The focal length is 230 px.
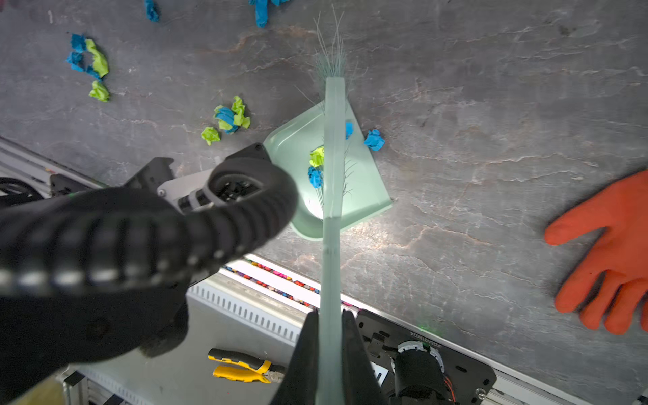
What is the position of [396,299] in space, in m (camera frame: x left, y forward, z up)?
(-0.097, 0.321, -0.138)

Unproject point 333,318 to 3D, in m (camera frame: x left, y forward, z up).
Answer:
(-0.002, 0.080, -0.041)

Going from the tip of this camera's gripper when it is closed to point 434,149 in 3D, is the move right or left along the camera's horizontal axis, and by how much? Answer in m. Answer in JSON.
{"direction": "right", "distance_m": 0.126}

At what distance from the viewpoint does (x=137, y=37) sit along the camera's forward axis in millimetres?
326

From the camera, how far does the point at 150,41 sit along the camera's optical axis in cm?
32.3

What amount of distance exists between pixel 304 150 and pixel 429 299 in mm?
254

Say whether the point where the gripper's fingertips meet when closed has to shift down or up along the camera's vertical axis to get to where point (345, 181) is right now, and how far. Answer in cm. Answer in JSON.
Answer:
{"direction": "up", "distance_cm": 6.7}

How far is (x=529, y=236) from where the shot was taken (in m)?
0.263

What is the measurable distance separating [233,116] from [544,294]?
1.456ft

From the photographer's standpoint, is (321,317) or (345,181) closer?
(321,317)

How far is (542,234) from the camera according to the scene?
0.850ft

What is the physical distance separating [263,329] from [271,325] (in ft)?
0.062

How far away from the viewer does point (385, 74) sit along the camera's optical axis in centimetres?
26.0

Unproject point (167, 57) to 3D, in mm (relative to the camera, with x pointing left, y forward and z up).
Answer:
(228, 322, 182)

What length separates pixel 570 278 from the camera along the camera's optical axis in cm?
25.3

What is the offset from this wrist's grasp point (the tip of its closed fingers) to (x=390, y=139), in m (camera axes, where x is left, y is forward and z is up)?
(-0.076, 0.180, 0.114)

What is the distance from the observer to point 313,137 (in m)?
0.296

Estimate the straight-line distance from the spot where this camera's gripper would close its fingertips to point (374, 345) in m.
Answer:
0.307

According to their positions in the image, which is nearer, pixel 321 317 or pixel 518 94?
pixel 321 317

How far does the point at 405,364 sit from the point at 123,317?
1.016 ft

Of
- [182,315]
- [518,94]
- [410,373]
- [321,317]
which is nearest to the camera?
[321,317]

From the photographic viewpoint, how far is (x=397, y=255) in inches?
12.07

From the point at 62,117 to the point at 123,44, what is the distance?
0.192m

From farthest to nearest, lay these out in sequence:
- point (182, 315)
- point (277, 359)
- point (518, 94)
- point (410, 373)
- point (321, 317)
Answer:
point (277, 359) > point (410, 373) > point (518, 94) > point (182, 315) > point (321, 317)

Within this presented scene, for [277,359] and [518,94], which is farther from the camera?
[277,359]

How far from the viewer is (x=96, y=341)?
8.0 centimetres

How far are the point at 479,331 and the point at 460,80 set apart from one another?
299 millimetres
